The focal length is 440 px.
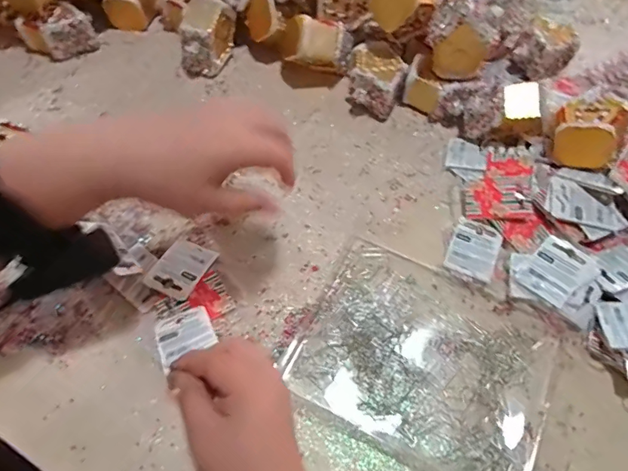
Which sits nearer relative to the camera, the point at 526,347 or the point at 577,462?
the point at 577,462

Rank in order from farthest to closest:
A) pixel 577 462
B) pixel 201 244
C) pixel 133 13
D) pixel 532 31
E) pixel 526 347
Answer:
1. pixel 133 13
2. pixel 532 31
3. pixel 201 244
4. pixel 526 347
5. pixel 577 462

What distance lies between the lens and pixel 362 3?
1.715ft

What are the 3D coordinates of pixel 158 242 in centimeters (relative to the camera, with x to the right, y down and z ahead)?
(-15.2, 0.7, 43.4)

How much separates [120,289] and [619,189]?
0.47 m

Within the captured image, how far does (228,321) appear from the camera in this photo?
392 millimetres

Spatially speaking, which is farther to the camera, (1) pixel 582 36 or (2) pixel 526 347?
(1) pixel 582 36

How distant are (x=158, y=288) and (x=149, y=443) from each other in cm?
12.7

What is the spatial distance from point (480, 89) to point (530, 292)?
0.751ft

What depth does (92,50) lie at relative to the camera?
0.57 m

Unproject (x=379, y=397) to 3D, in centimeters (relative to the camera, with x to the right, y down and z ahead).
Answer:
(5.3, 13.2, 36.3)

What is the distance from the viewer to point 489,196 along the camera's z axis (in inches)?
17.34

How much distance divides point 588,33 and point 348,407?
0.59 meters

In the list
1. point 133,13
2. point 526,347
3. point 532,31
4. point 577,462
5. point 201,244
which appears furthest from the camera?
point 133,13

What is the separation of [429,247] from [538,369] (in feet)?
0.46

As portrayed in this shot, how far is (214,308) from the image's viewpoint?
1.285 ft

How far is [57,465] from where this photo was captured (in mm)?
339

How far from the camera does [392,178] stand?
47.5 cm

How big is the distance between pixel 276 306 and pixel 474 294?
0.603 feet

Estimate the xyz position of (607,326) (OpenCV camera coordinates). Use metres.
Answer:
(0.246, 0.076, 0.371)

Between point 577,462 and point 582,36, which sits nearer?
point 577,462

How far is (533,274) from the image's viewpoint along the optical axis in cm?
39.7

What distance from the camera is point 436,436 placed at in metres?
0.35
